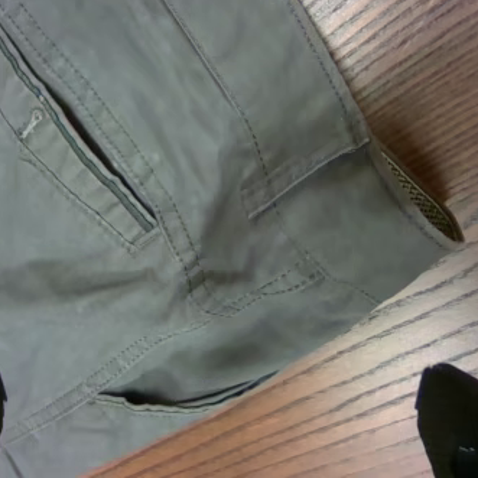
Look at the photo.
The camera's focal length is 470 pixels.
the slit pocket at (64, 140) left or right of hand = Left.
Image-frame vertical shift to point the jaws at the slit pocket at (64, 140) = Up.
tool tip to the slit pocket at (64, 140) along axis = 12.9cm.
